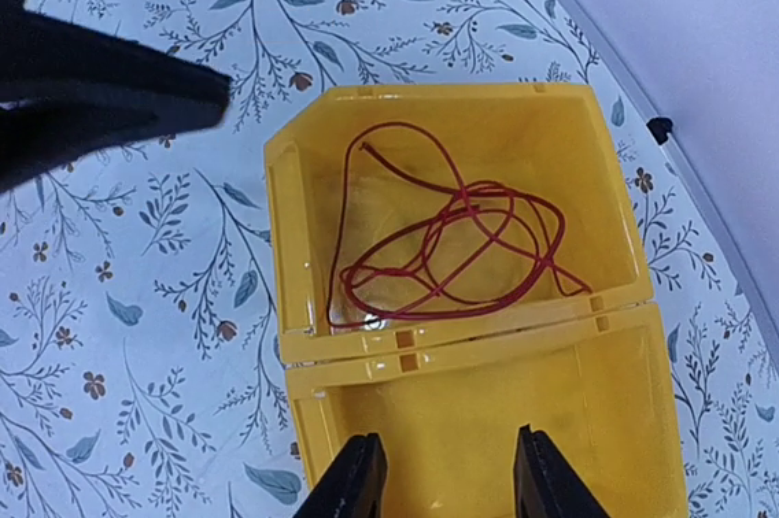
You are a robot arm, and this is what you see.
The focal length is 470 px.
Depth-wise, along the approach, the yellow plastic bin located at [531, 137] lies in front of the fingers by 19.7 cm.
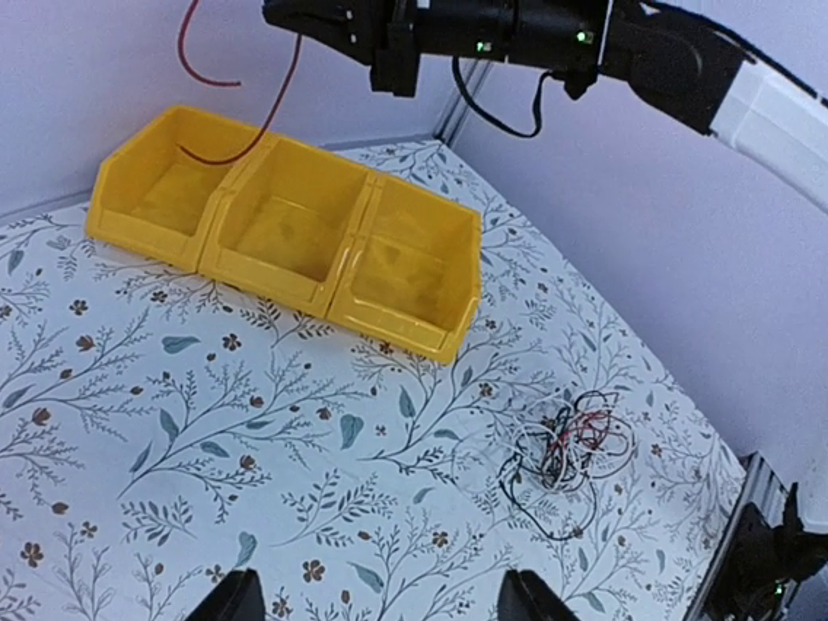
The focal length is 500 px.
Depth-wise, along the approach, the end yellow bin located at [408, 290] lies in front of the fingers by 43.0 cm.
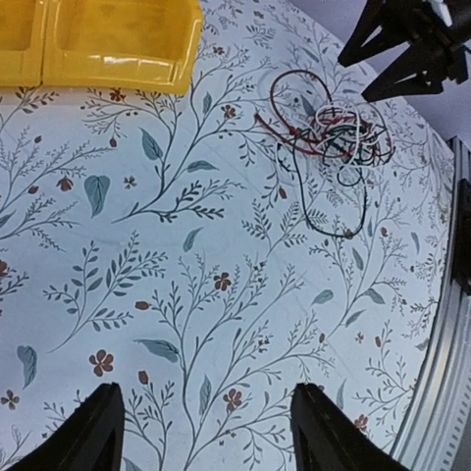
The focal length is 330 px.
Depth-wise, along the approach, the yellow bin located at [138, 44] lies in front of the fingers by 28.7 cm.
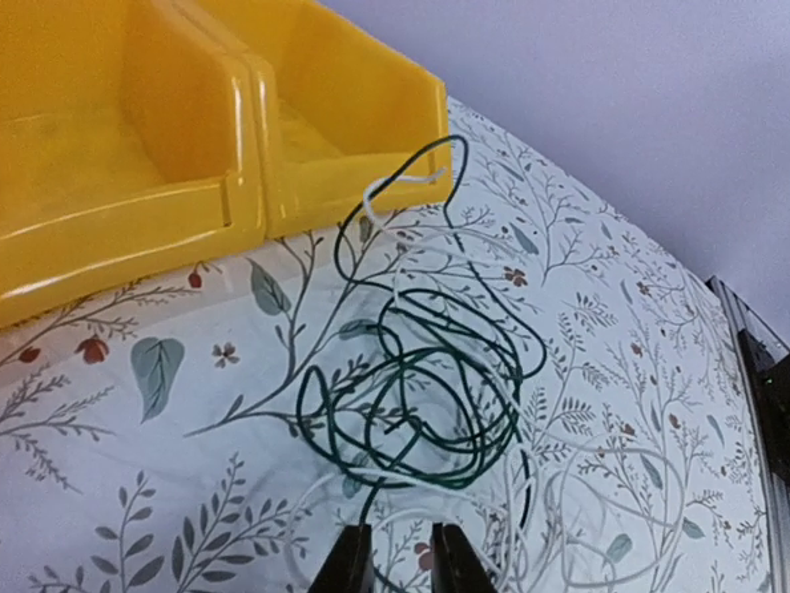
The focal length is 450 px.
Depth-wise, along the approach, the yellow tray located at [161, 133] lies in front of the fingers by 14.3 cm.
